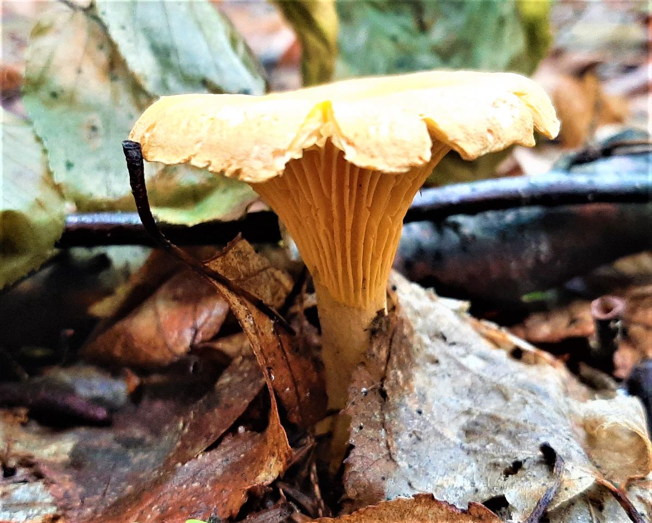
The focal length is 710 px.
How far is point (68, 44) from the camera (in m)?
0.118
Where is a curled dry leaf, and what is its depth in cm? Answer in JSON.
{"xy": [271, 335], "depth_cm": 9.5}
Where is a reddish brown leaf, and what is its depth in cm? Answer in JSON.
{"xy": [146, 448], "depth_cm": 9.7}
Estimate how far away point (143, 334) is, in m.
0.109
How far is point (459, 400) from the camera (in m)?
0.097
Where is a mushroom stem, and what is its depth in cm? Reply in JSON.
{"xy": [345, 243], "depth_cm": 8.7}
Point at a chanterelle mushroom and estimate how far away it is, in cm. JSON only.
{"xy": [348, 169], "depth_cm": 7.7}
